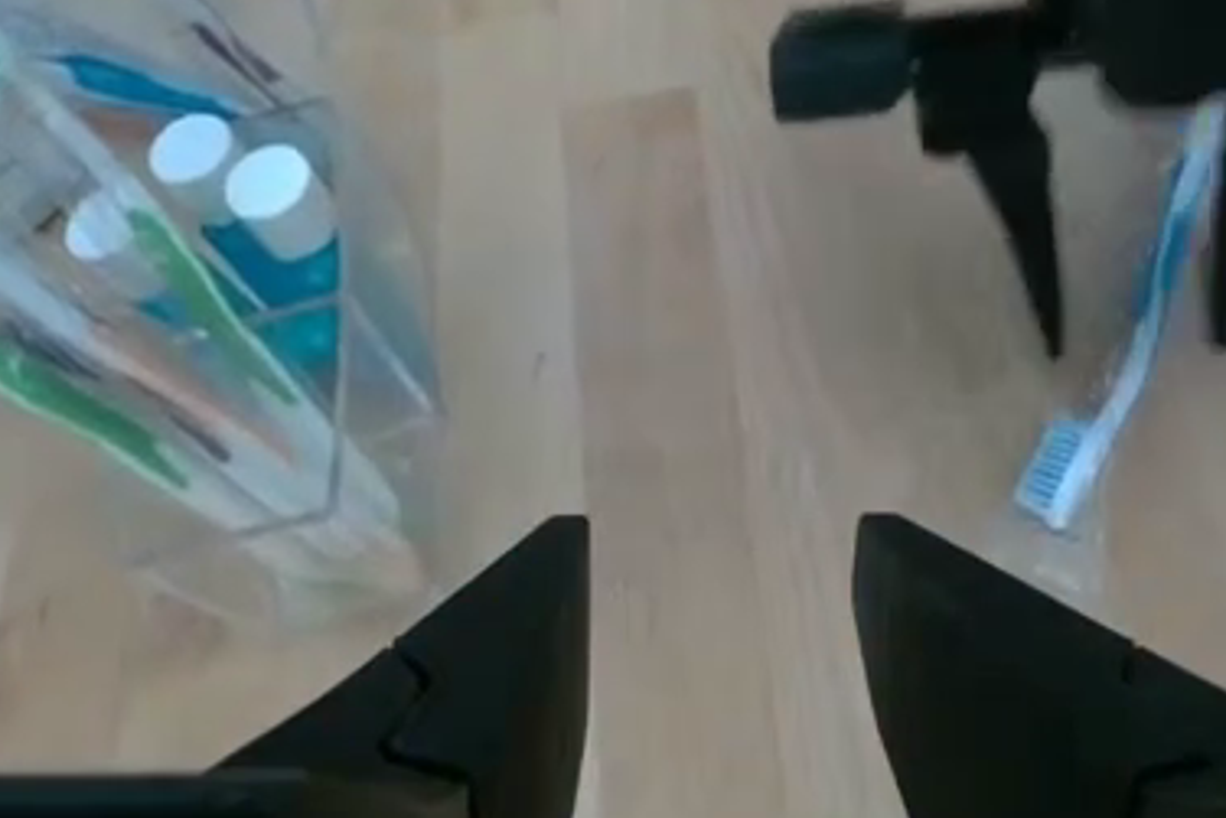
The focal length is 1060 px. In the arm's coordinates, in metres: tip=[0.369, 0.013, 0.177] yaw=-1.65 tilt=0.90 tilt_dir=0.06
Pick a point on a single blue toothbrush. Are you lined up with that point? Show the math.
Single blue toothbrush: pixel (1139, 356)
Going straight down, the gripper lands at: (780, 808)
Offset right in the picture ≈ 0.109 m
Offset up in the picture ≈ 0.114 m
Picture right, in the arm's axes = (cos(yaw), sin(yaw)) = (cos(-1.65), sin(-1.65)) = (-0.079, -0.997)
Picture up, in the arm's axes = (-sin(yaw), cos(yaw)) = (0.997, -0.079)
Move = offset right × picture right + offset up × picture up = 0.109 × (-0.079, -0.997) + 0.114 × (0.997, -0.079) = (0.105, -0.118) m
New position = tip + move = (0.369, 0.013) + (0.105, -0.118) = (0.474, -0.105) m
Length of the move = √(0.105² + (-0.118)²) = 0.158 m
Lined up (within 0.02 m)? 0.158 ≥ 0.02, so no
